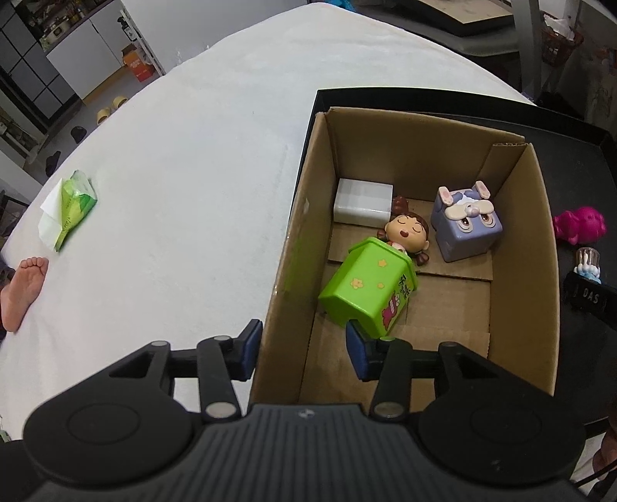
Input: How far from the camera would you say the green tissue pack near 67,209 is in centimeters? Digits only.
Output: 35
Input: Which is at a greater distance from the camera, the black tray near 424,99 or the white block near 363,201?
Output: black tray
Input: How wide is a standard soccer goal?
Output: About 7.32 metres
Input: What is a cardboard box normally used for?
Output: Storing or shipping things
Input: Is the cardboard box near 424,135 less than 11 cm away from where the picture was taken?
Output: no
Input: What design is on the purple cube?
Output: It has an animal face with big eyes and ears.
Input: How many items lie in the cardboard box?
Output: There are four items in the cardboard box.
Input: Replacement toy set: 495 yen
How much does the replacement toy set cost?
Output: The replacement toy set costs 495 yen.
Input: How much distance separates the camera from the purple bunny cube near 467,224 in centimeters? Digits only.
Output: 18
